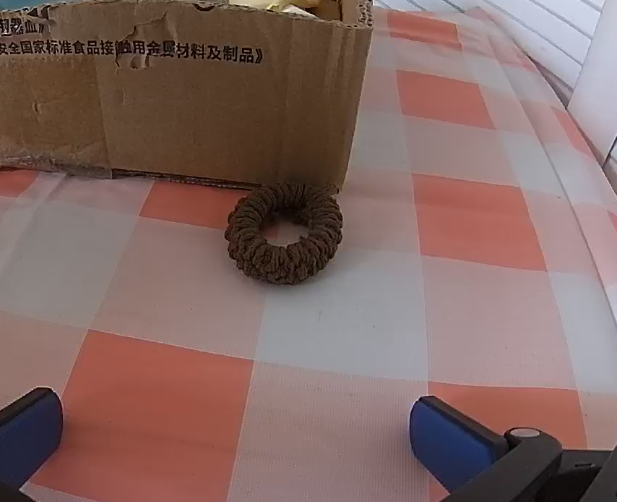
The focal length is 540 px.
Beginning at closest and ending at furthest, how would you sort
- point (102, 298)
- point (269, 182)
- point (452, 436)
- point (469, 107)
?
point (452, 436) → point (102, 298) → point (269, 182) → point (469, 107)

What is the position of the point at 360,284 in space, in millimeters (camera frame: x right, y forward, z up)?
(18, 190, -12)

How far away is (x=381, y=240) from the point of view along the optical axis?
20.8 centimetres

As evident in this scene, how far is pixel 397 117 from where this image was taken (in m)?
0.279

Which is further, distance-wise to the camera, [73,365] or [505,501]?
[73,365]

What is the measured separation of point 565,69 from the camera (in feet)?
1.281

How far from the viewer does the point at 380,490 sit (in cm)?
13.6

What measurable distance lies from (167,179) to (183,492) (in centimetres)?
13.2

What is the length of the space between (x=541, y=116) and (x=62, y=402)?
12.00 inches

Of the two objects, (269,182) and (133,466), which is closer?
(133,466)

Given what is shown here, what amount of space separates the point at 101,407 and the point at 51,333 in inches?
1.32

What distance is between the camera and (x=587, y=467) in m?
0.087

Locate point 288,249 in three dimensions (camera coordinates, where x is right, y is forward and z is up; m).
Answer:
(-0.007, 0.180, 0.001)

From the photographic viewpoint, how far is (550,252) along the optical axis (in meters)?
0.214

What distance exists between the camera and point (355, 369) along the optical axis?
0.164 meters

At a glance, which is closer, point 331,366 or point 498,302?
point 331,366

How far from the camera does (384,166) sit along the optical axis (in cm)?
24.3

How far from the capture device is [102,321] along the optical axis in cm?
16.5

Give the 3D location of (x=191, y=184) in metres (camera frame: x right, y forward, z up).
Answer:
(-0.048, 0.218, 0.028)

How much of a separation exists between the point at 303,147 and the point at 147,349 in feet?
0.306

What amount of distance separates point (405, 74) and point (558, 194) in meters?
0.125

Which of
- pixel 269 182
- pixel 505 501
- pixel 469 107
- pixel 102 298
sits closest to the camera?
pixel 505 501

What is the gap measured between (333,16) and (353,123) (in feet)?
0.660
